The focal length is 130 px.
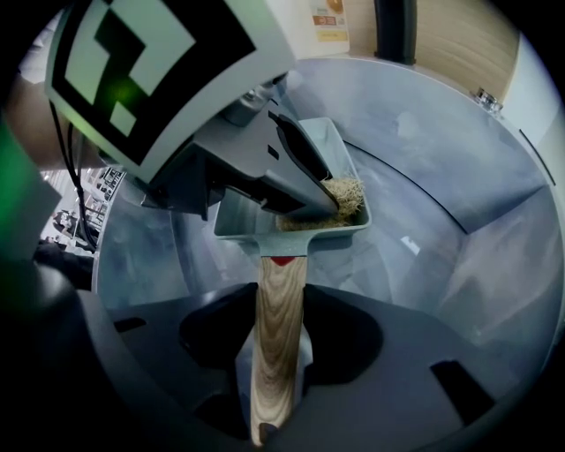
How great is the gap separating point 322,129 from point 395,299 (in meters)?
0.260

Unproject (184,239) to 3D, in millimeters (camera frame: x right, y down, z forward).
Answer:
(-166, 29, 193)

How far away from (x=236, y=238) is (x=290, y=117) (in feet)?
0.430

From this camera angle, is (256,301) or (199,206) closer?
(199,206)

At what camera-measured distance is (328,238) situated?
0.143 m

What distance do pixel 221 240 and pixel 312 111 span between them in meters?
0.265

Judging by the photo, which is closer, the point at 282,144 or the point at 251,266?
the point at 282,144

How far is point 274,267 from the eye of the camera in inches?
4.17

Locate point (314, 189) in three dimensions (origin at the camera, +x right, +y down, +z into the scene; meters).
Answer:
(0.022, -0.023, 0.089)

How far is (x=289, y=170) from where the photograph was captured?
0.069 metres

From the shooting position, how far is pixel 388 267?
4.48 inches

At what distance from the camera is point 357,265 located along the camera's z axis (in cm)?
12.4

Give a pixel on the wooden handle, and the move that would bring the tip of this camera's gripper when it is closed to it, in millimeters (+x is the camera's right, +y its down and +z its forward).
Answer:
(280, 300), offset (5, 7, -12)

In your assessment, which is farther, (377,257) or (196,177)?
(377,257)

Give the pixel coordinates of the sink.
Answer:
(442, 176)

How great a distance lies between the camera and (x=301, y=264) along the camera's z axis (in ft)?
0.345

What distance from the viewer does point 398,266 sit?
11.1 cm

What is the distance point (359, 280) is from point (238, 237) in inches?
5.17

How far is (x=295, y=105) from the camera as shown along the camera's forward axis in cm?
21.4
